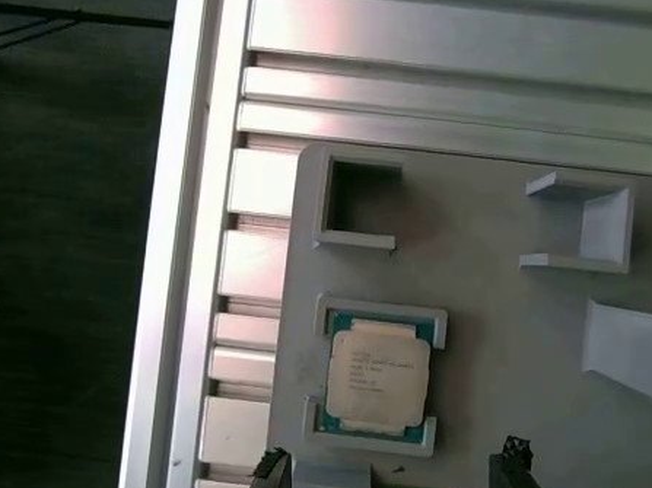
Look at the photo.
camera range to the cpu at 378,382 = 0.251 meters
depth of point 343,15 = 0.278 meters
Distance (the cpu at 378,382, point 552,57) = 0.173 meters
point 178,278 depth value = 0.283 meters
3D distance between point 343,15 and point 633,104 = 0.146 meters
